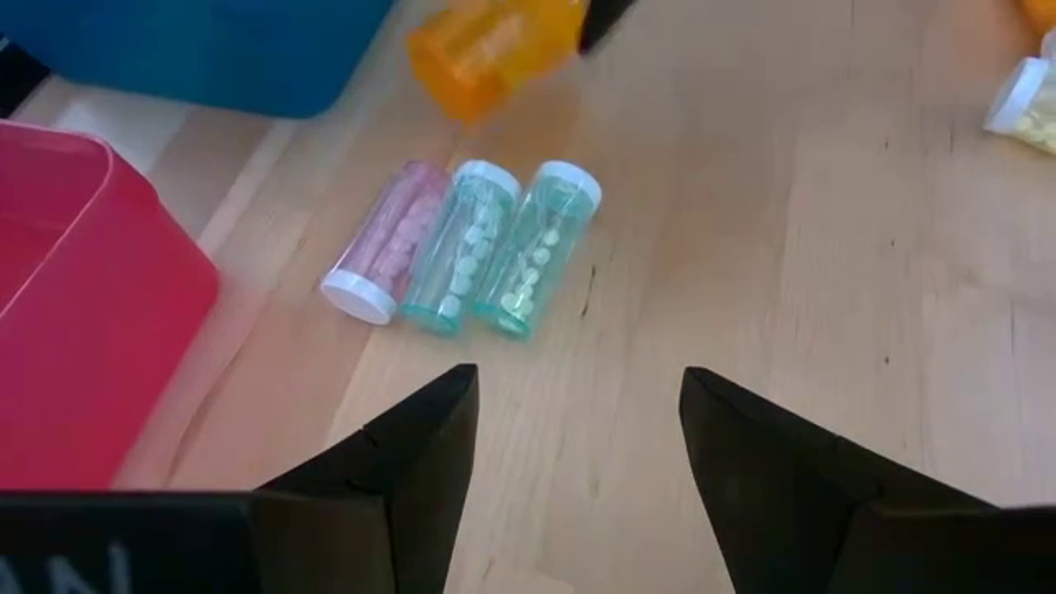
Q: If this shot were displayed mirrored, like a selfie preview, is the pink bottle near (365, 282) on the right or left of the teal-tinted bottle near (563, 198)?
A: right
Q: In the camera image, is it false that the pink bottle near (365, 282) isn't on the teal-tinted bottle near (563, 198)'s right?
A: no
